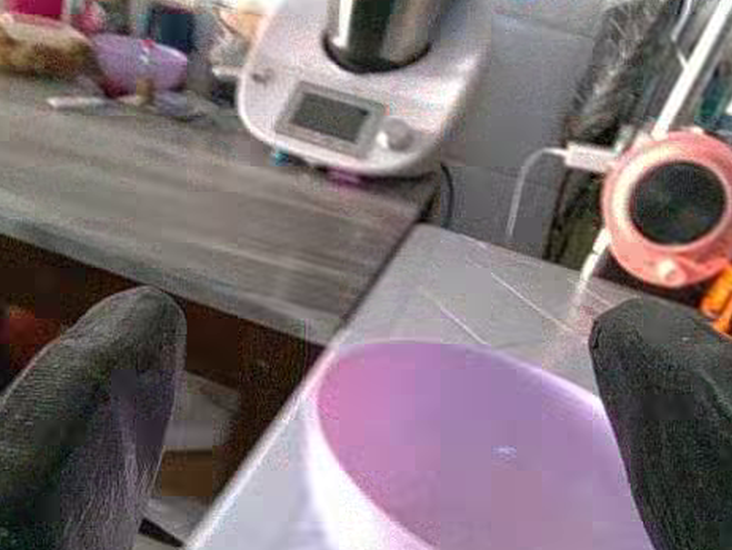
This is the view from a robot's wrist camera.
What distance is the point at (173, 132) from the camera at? 31 inches
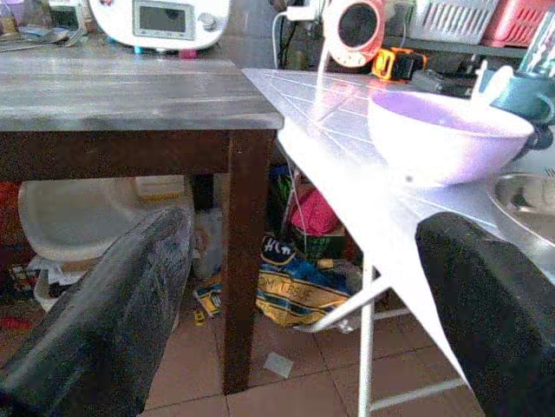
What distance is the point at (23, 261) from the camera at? 36 inches
